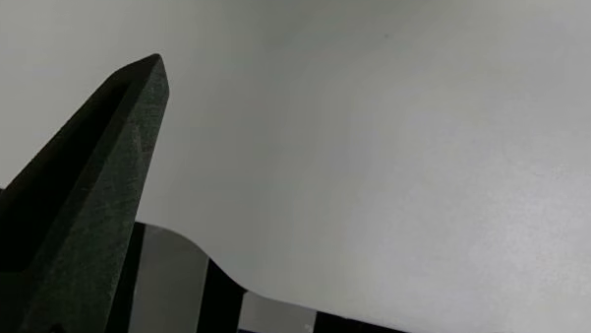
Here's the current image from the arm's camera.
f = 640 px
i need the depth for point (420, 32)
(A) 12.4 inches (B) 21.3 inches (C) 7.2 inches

A

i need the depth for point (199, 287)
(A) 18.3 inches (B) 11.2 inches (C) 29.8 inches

A

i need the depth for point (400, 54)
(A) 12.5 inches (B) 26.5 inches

A

